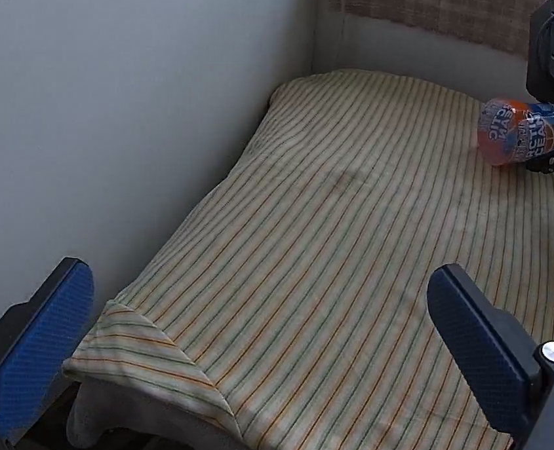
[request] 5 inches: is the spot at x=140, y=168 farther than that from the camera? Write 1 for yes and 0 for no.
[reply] 1
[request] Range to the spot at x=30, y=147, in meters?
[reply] 0.206 meters.
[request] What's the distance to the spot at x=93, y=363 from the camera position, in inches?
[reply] 8.7 inches.
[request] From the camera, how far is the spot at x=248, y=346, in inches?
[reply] 9.1 inches.
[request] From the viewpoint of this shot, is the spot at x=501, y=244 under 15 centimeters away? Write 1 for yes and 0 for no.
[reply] 0
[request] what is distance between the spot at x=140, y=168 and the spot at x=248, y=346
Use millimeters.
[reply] 168 millimeters.
